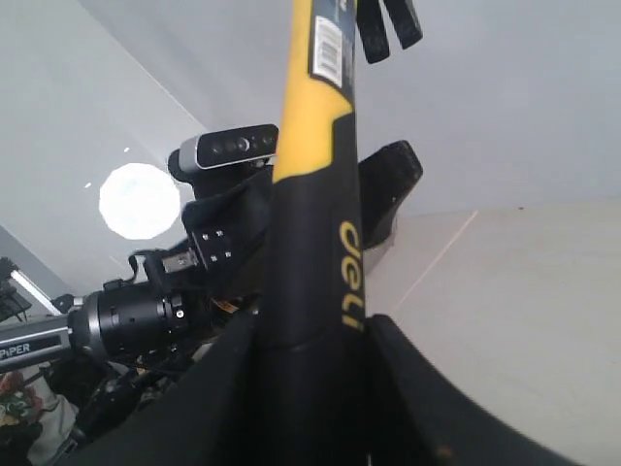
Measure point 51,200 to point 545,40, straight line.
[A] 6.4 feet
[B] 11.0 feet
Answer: A
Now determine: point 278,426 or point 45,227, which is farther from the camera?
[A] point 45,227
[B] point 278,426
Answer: A
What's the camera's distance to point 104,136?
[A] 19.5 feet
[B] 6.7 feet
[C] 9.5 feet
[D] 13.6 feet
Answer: B
